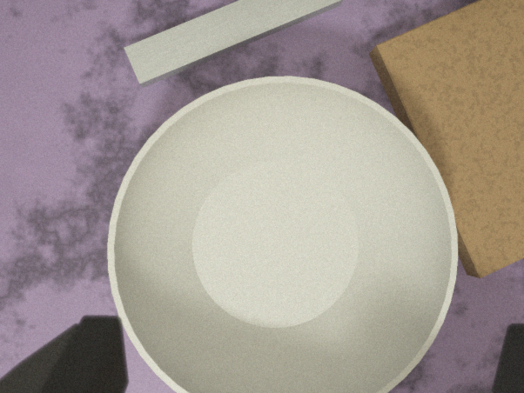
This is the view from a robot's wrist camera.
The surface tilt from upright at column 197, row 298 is 48 deg.
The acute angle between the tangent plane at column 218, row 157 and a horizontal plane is 46 deg.
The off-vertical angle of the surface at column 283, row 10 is 90 deg.
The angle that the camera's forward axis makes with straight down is 4 deg.
